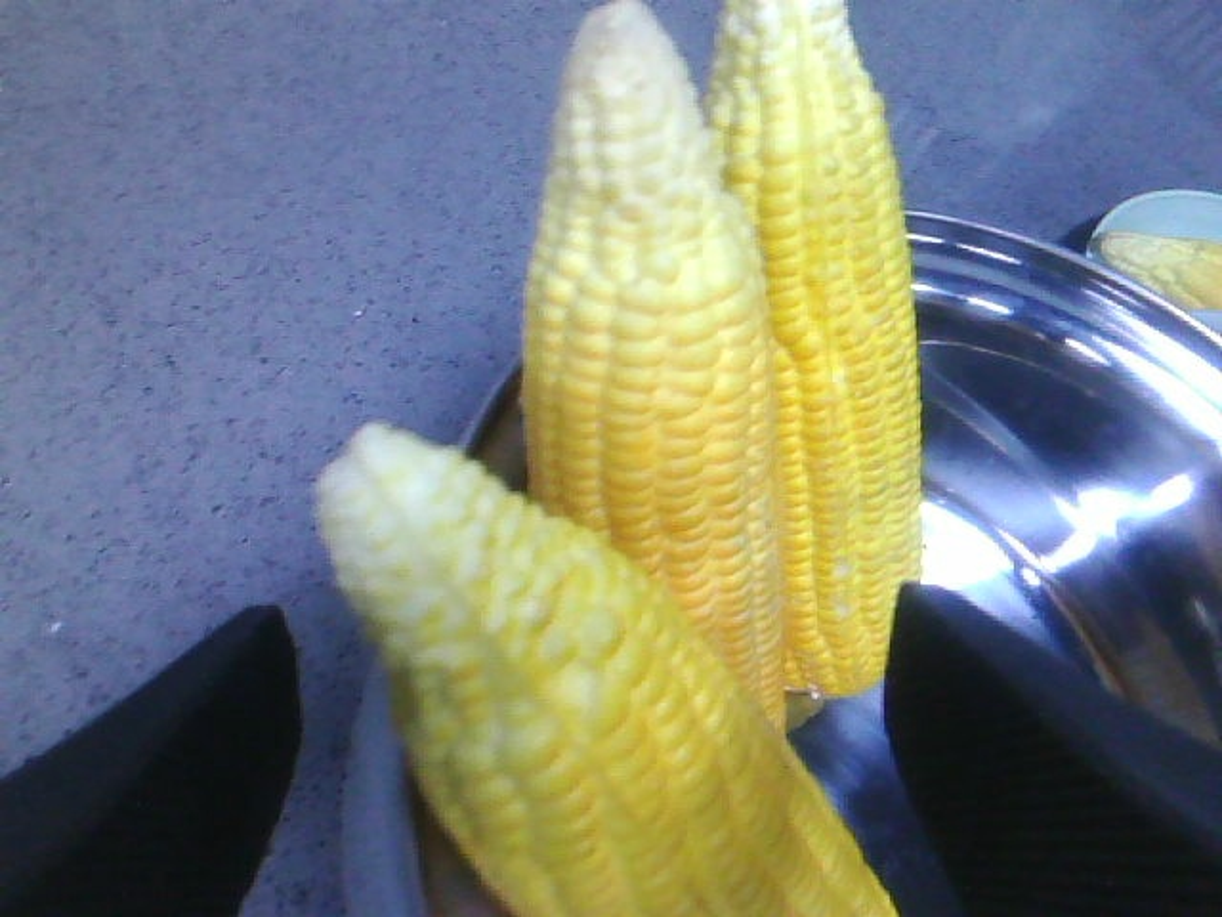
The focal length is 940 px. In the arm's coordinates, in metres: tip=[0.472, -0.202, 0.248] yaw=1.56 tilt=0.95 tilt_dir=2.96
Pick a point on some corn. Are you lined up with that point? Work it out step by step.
Corn: at (596, 759)
Where the gripper would land if it went straight down: (592, 653)
Offset right in the image ≈ -0.001 m
Offset up in the image ≈ -0.014 m
Image right, in the arm's axes = (cos(yaw), sin(yaw)) = (cos(1.56), sin(1.56)) = (0.011, 1.000)
Image up, in the arm's axes = (-sin(yaw), cos(yaw)) = (-1.000, 0.011)
Move = offset right · image right + offset up · image up = -0.001 · (0.011, 1.000) + (-0.014) · (-1.000, 0.011) = (0.014, -0.001) m
New position = tip + move = (0.472, -0.202) + (0.014, -0.001) = (0.486, -0.203) m
Distance to move = √(0.014² + (-0.001)²) = 0.014 m
Lined up (within 0.02 m)? 0.014 < 0.02, so yes
